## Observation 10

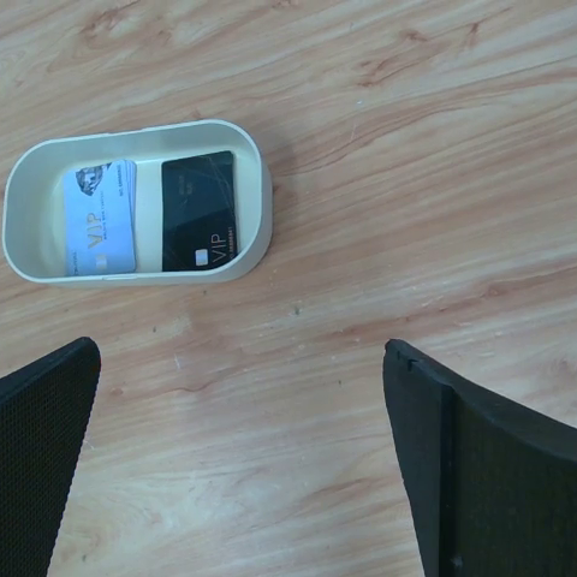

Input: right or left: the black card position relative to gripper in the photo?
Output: left
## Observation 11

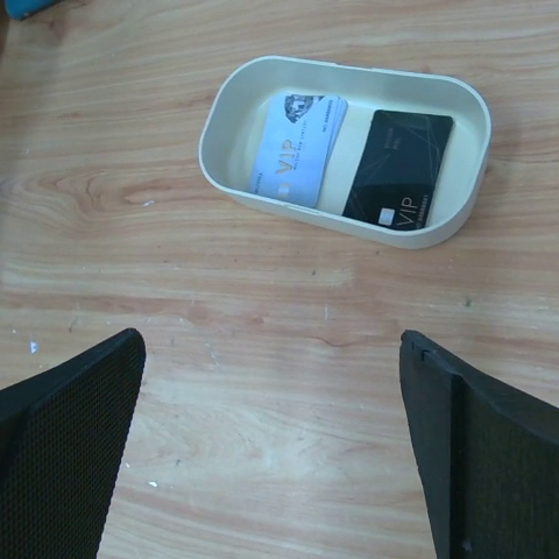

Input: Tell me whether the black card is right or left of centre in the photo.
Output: right
